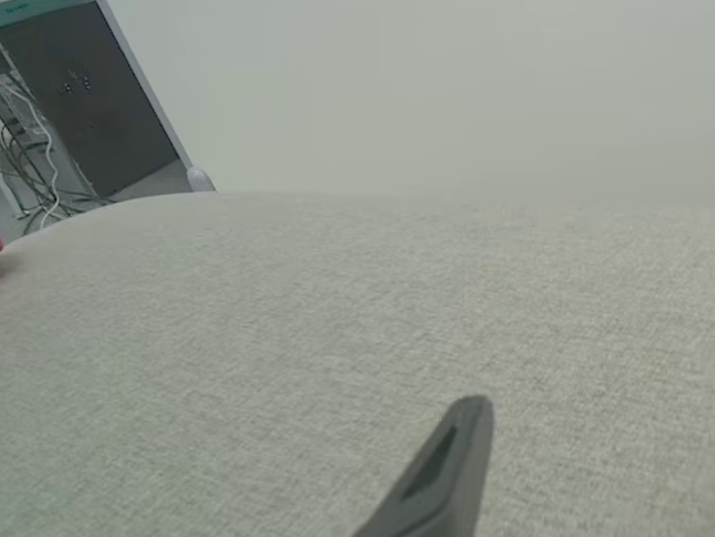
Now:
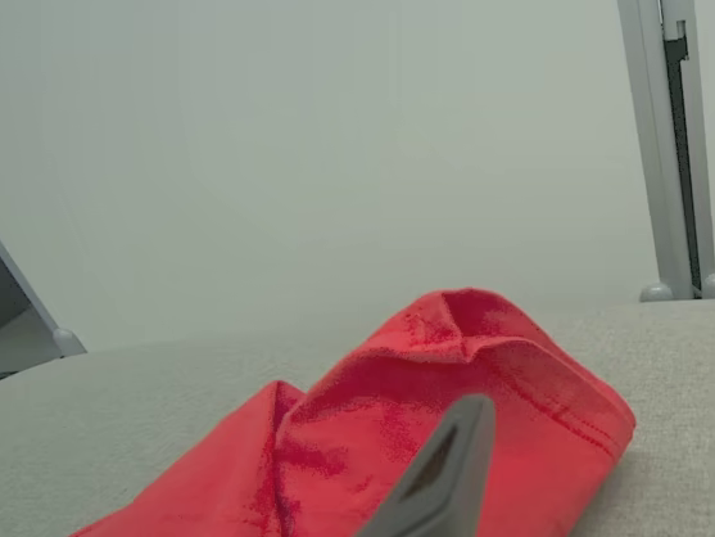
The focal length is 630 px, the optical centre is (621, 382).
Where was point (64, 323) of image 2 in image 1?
[200, 163]
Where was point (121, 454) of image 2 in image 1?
[127, 344]
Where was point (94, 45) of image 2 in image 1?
out of view
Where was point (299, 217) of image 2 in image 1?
[444, 60]
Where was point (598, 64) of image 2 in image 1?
out of view
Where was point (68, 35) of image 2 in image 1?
out of view
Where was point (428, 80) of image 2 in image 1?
out of view
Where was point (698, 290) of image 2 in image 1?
out of view
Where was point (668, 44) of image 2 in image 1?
out of view
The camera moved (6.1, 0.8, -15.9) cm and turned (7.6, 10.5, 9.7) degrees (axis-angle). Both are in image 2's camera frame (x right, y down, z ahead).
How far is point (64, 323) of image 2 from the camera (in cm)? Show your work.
In image 1: (200, 163)
Lens distortion: too large to triangulate
Estimated depth ≈ 96.5 cm
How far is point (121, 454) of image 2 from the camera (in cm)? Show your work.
In image 1: (127, 344)
Lens distortion: too large to triangulate
Estimated depth ≈ 35.5 cm
